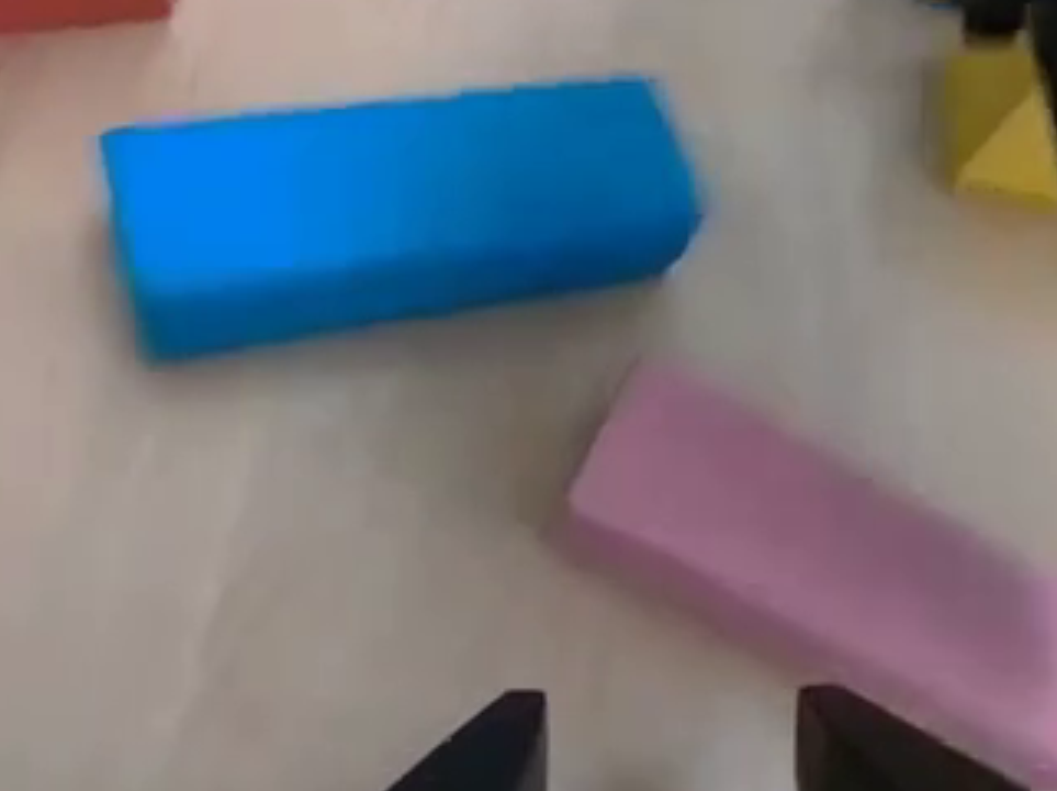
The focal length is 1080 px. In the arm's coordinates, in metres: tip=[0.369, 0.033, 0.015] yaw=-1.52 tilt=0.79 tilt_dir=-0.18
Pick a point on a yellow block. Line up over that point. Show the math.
Yellow block: at (992, 103)
Spot straight below the gripper: (611, 771)
Gap right in the picture ≈ 0.059 m
Gap up in the picture ≈ 0.105 m
Picture right, in the arm's axes = (cos(yaw), sin(yaw)) = (cos(-1.52), sin(-1.52)) = (0.051, -0.999)
Picture up, in the arm's axes = (-sin(yaw), cos(yaw)) = (0.999, 0.051)
Move = gap right * picture right + gap up * picture up = 0.059 * (0.051, -0.999) + 0.105 * (0.999, 0.051) = (0.108, -0.054) m
Target = tip + move = (0.369, 0.033) + (0.108, -0.054) = (0.477, -0.021) m
Length of the move = sqrt(0.108^2 + (-0.054)^2) = 0.121 m
Lined up before moving (within 0.02 m)? 0.121 >= 0.02, so no
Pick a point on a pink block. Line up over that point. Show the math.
Pink block: at (831, 571)
Spot straight below the gripper: (611, 771)
Gap right in the picture ≈ 0.026 m
Gap up in the picture ≈ 0.025 m
Picture right, in the arm's axes = (cos(yaw), sin(yaw)) = (cos(-1.52), sin(-1.52)) = (0.051, -0.999)
Picture up, in the arm's axes = (-sin(yaw), cos(yaw)) = (0.999, 0.051)
Move = gap right * picture right + gap up * picture up = 0.026 * (0.051, -0.999) + 0.025 * (0.999, 0.051) = (0.026, -0.025) m
Target = tip + move = (0.369, 0.033) + (0.026, -0.025) = (0.395, 0.008) m
Length of the move = sqrt(0.026^2 + (-0.025)^2) = 0.036 m
Lined up before moving (within 0.02 m)? 0.036 >= 0.02, so no
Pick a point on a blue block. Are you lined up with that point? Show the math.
Blue block: at (413, 209)
Spot straight below the gripper: (611, 771)
Gap right in the picture ≈ -0.029 m
Gap up in the picture ≈ 0.066 m
Picture right, in the arm's axes = (cos(yaw), sin(yaw)) = (cos(-1.52), sin(-1.52)) = (0.051, -0.999)
Picture up, in the arm's axes = (-sin(yaw), cos(yaw)) = (0.999, 0.051)
Move = gap right * picture right + gap up * picture up = -0.029 * (0.051, -0.999) + 0.066 * (0.999, 0.051) = (0.064, 0.032) m
Target = tip + move = (0.369, 0.033) + (0.064, 0.032) = (0.433, 0.065) m
Length of the move = sqrt(0.064^2 + 0.032^2) = 0.072 m
Lined up (within 0.02 m)? 0.072 >= 0.02, so no
